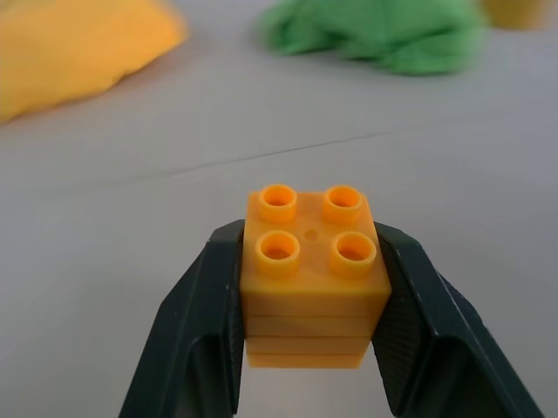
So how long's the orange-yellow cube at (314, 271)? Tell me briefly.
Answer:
It comes to about 45 mm.
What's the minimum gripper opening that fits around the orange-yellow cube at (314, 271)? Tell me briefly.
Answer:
Close to 31 mm.
